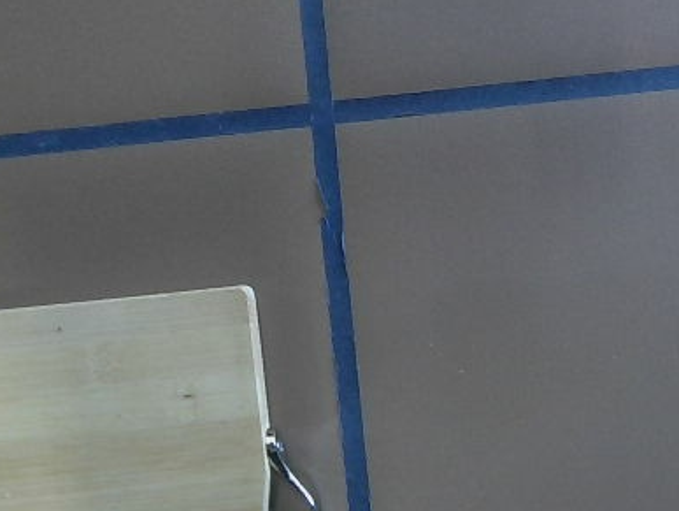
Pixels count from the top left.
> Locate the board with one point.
(51, 487)
